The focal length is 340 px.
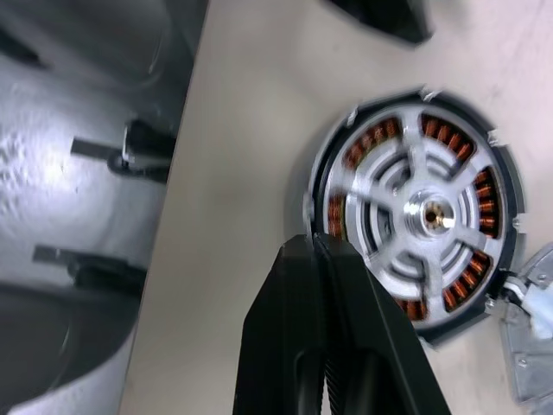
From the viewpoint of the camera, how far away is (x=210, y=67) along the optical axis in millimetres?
146

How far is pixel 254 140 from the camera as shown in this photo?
148mm

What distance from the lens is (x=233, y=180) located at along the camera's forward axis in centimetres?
14.6

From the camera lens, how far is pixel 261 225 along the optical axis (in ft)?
0.479

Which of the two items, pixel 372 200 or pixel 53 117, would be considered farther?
pixel 53 117

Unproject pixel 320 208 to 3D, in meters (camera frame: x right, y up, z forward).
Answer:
(0.018, 0.000, 0.131)

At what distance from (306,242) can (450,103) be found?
0.101 metres

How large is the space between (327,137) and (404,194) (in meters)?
0.038

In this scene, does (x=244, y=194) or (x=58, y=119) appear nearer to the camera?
(x=244, y=194)

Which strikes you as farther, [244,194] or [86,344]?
[86,344]

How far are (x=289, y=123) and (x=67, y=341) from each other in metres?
0.229

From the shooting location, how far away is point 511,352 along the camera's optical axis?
16.5cm

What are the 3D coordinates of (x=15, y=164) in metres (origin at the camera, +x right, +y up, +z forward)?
(-0.555, 0.094, 0.734)

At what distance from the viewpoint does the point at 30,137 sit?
2.437 feet

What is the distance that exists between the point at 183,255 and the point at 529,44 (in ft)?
0.689

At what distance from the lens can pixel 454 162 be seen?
0.146 metres

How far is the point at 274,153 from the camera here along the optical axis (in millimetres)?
150

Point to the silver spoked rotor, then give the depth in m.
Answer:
[432,212], 0.136 m
